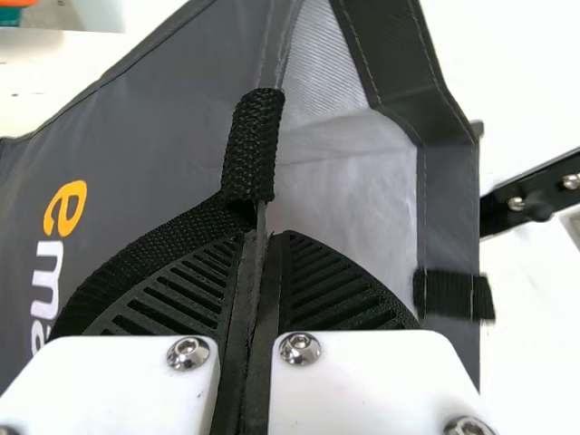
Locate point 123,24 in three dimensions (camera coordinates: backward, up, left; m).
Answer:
(-0.664, 0.362, 0.314)

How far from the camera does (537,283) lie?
46.4cm

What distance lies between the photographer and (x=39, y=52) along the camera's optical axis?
21.80 inches

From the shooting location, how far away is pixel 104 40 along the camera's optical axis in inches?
24.94

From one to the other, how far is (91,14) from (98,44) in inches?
2.56

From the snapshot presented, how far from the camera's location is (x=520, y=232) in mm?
462

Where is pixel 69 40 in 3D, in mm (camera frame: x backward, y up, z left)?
(-594, 298, 373)

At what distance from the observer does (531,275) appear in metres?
0.465

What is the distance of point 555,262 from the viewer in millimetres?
453

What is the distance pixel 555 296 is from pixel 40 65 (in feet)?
2.672

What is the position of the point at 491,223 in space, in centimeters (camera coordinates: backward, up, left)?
(-33.2, -0.6, -18.9)

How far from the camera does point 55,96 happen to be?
549 millimetres

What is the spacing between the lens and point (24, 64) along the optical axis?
53.3cm

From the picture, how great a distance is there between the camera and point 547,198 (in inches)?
11.59
